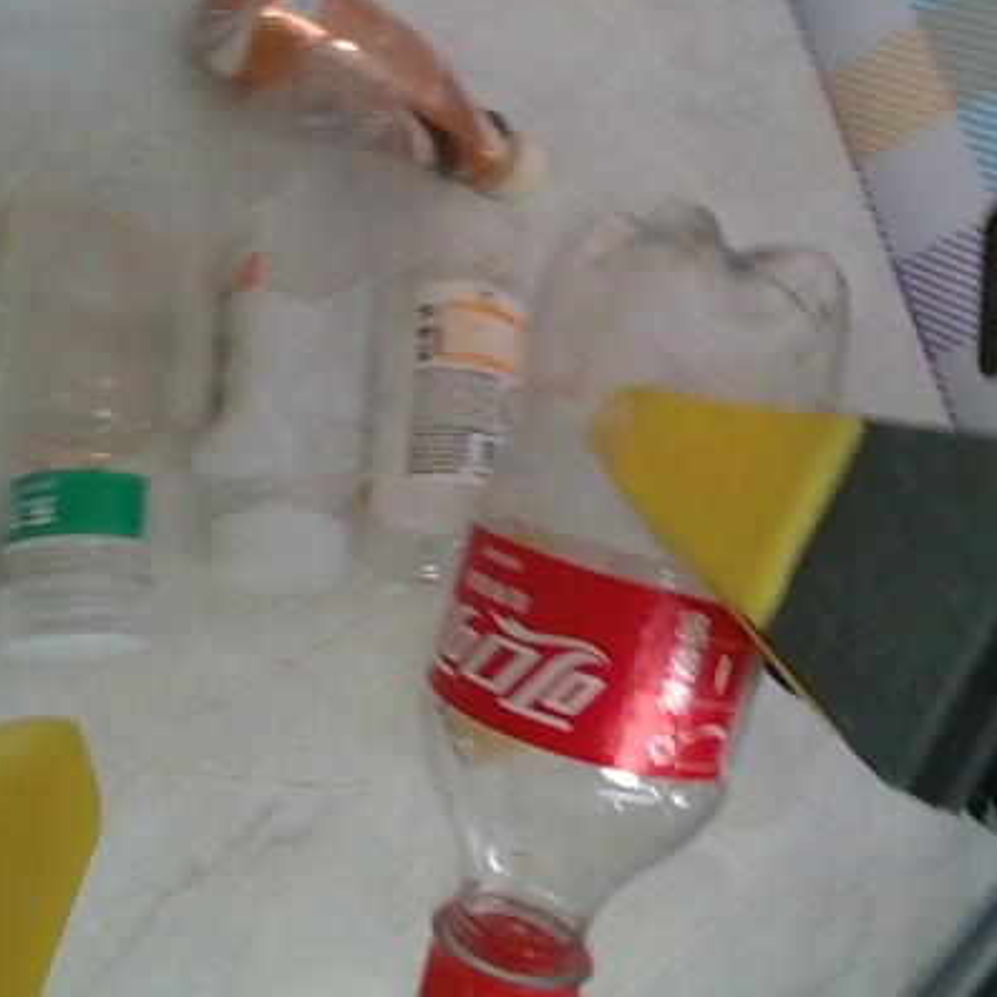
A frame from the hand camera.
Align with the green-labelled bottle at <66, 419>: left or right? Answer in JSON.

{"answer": "left"}

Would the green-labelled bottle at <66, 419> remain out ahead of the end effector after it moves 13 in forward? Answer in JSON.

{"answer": false}

